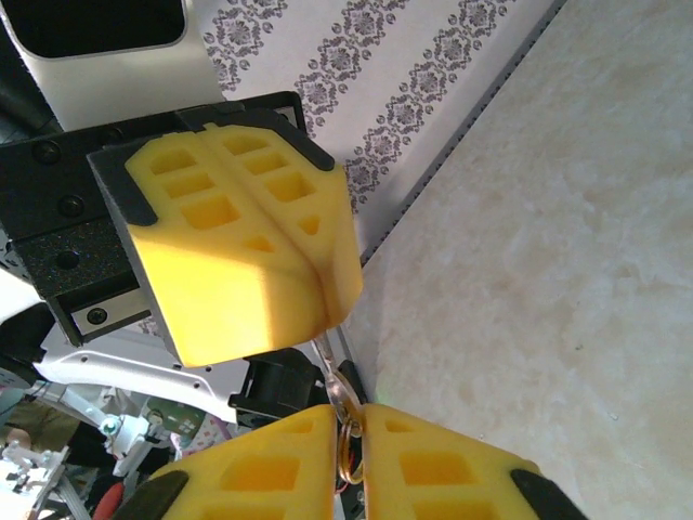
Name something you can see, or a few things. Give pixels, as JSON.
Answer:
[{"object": "key", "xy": [328, 363]}]

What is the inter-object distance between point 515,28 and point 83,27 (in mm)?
716

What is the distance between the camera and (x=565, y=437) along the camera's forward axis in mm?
299

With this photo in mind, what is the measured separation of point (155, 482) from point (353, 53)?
66.8 centimetres

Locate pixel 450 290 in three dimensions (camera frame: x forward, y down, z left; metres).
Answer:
(0.483, 0.030, -0.118)

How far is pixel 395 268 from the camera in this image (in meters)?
0.607

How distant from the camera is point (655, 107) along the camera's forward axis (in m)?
0.376

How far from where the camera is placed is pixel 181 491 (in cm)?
5.9

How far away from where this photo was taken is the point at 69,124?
12.4cm

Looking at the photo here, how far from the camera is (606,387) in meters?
0.292

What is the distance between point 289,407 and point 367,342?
18.0cm

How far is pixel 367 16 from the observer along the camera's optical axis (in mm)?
615

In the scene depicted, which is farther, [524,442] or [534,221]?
[534,221]

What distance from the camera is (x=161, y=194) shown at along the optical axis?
0.296ft

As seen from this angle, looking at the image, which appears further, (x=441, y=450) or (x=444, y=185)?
(x=444, y=185)

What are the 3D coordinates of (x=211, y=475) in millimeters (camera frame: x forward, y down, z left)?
(63, 31, 20)

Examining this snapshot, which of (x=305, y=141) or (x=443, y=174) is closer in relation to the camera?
(x=305, y=141)

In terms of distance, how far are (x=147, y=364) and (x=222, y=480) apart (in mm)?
382
